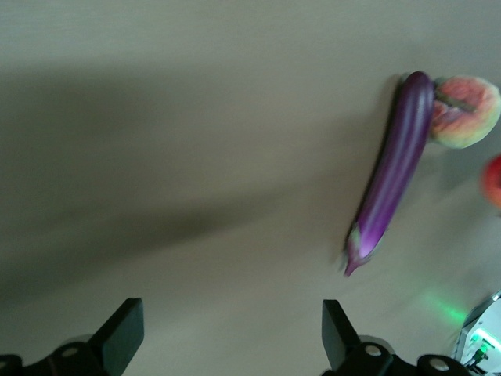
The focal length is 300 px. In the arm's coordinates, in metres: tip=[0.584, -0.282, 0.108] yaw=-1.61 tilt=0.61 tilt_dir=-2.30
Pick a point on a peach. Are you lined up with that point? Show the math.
Peach: pixel (467, 112)
Where the gripper would land if lowered vertically: (175, 214)
Error right in the image ≈ 0.299 m
Error up in the image ≈ 0.059 m
Image right, in the arm's axes = (cos(yaw), sin(yaw)) = (cos(-1.61), sin(-1.61)) = (-0.039, -0.999)
Image up, in the arm's axes = (-sin(yaw), cos(yaw)) = (0.999, -0.039)
Move = error right · image right + error up · image up = 0.299 · (-0.039, -0.999) + 0.059 · (0.999, -0.039) = (0.047, -0.301) m
Goal = tip + move = (0.584, -0.282) + (0.047, -0.301) = (0.631, -0.583) m
Distance to move = √(0.047² + (-0.301)²) = 0.305 m
Lined up (within 0.02 m)? 0.305 ≥ 0.02, so no
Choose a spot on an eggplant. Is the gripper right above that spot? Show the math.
Eggplant: pixel (391, 168)
Where the gripper would land if lowered vertically: (175, 214)
Error right in the image ≈ 0.237 m
Error up in the image ≈ -0.002 m
Image right, in the arm's axes = (cos(yaw), sin(yaw)) = (cos(-1.61), sin(-1.61)) = (-0.039, -0.999)
Image up, in the arm's axes = (-sin(yaw), cos(yaw)) = (0.999, -0.039)
Move = error right · image right + error up · image up = 0.237 · (-0.039, -0.999) + (-0.002) · (0.999, -0.039) = (-0.011, -0.237) m
Goal = tip + move = (0.584, -0.282) + (-0.011, -0.237) = (0.573, -0.519) m
Distance to move = √((-0.011)² + (-0.237)²) = 0.237 m
Lined up (within 0.02 m)? 0.237 ≥ 0.02, so no
